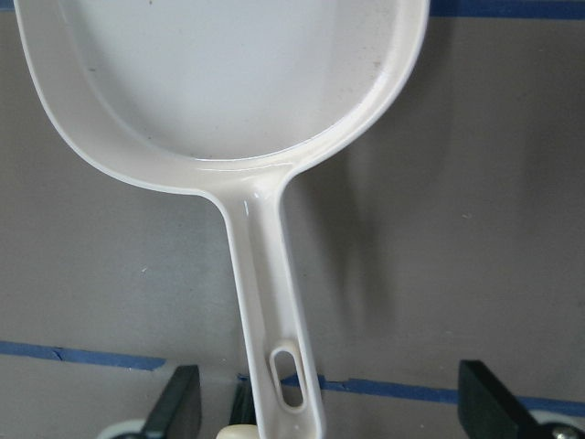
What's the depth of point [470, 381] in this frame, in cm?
13.6 centimetres
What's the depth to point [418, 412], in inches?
10.7 inches
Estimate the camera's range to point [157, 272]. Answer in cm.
28.3 centimetres
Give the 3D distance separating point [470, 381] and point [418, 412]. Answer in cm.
15.7 centimetres
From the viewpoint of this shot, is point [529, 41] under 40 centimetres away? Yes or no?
Yes
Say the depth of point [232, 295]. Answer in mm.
279 millimetres
